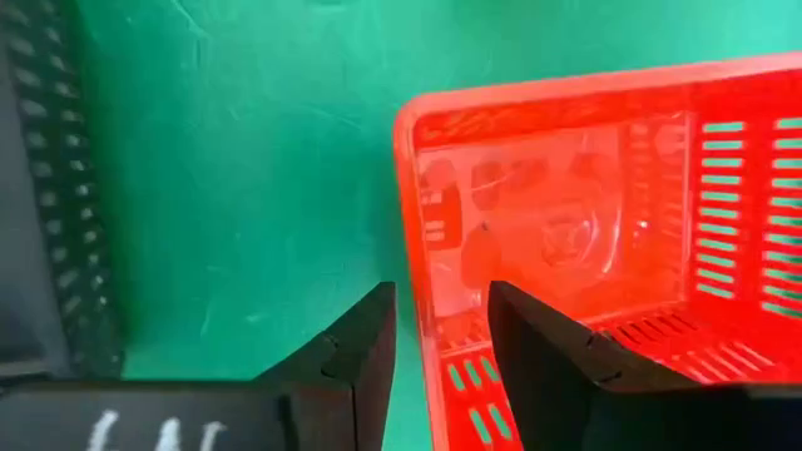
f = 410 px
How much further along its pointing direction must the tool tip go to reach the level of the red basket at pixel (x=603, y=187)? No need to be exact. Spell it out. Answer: five centimetres
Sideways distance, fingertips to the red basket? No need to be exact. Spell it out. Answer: right: six centimetres
